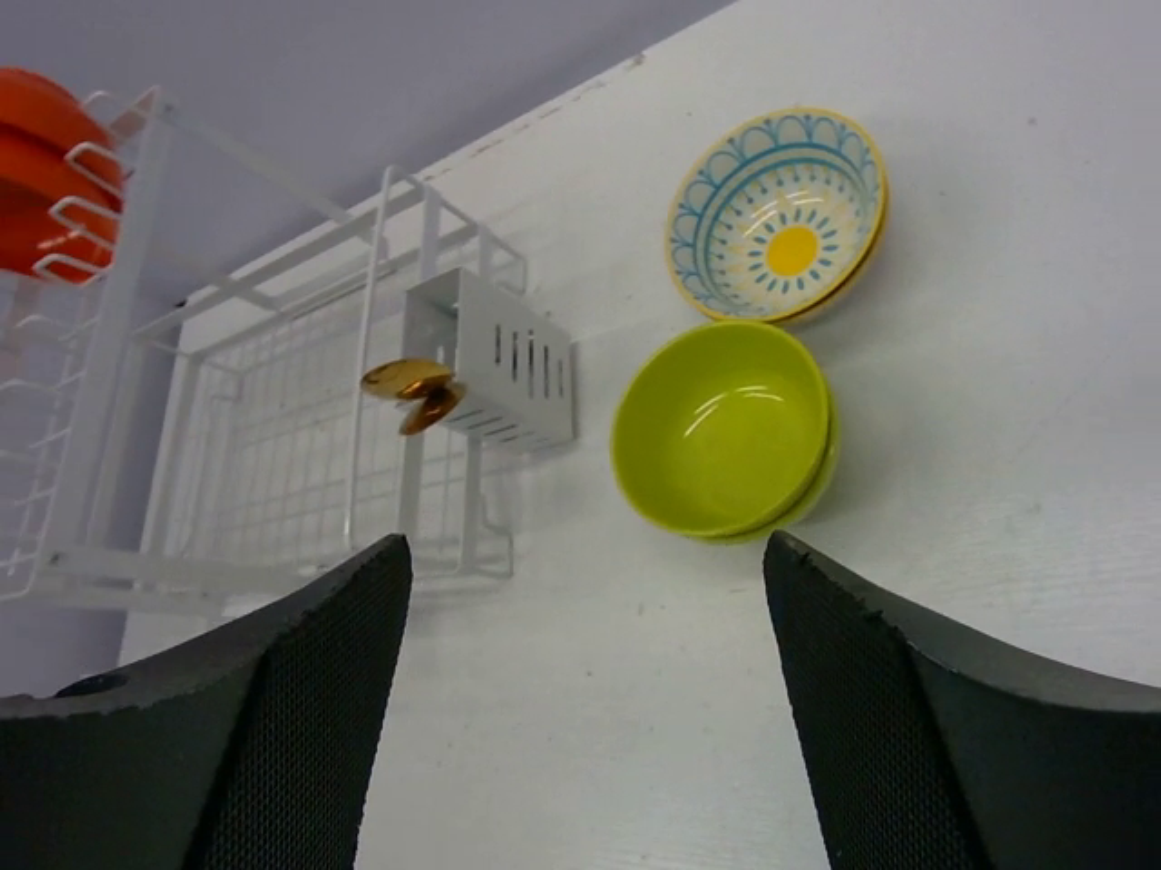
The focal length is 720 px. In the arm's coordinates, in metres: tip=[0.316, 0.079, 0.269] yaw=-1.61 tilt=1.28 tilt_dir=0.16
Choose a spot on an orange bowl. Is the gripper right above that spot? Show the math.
Orange bowl: pixel (39, 180)
Spot straight below the gripper: (888, 629)
Error right in the image ≈ -0.347 m
Error up in the image ≈ 0.235 m
Image right, in the arm's axes = (cos(yaw), sin(yaw)) = (cos(-1.61), sin(-1.61)) = (-0.039, -0.999)
Image up, in the arm's axes = (-sin(yaw), cos(yaw)) = (0.999, -0.039)
Move = error right · image right + error up · image up = -0.347 · (-0.039, -0.999) + 0.235 · (0.999, -0.039) = (0.248, 0.337) m
Goal = tip + move = (0.316, 0.079) + (0.248, 0.337) = (0.564, 0.416) m
Distance to move = √(0.248² + 0.337²) = 0.418 m
Lined up (within 0.02 m)? 0.418 ≥ 0.02, so no
